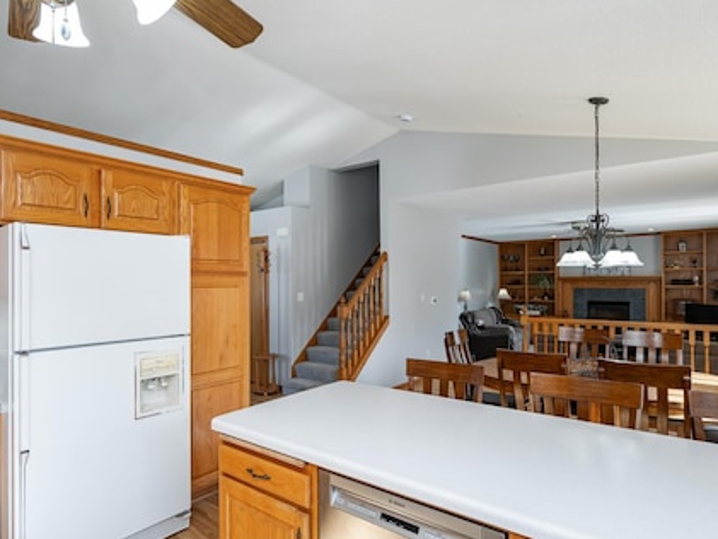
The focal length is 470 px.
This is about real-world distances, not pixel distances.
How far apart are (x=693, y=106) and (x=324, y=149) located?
3.93 meters

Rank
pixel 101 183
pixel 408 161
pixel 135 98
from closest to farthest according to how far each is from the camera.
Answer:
pixel 101 183
pixel 135 98
pixel 408 161

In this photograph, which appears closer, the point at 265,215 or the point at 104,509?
the point at 104,509

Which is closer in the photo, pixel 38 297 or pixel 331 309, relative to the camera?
pixel 38 297

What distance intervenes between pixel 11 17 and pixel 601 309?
1167cm

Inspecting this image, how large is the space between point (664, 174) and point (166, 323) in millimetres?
4619

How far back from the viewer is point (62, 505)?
214cm

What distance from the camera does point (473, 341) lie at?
24.0ft

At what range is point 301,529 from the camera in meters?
1.55

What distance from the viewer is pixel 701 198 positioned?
608 centimetres

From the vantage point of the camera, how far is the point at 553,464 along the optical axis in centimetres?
146

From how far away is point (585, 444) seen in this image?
1644 millimetres

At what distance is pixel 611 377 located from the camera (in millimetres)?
2824

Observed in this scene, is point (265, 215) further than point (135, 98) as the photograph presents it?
Yes

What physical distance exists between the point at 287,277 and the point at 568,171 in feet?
11.1

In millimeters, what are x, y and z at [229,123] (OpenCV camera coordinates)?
(-1271, -1408, 4508)

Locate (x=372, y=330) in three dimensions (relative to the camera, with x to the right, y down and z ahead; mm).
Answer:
(139, 746, 5842)

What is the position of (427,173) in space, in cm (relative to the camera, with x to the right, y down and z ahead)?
(78, -115, 578)

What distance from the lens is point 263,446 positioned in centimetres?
166

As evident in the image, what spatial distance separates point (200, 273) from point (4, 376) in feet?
4.14

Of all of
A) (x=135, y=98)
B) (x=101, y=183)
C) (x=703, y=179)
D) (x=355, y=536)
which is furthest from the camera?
(x=703, y=179)

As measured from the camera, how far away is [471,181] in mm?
5419

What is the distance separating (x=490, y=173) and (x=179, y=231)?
11.7 ft
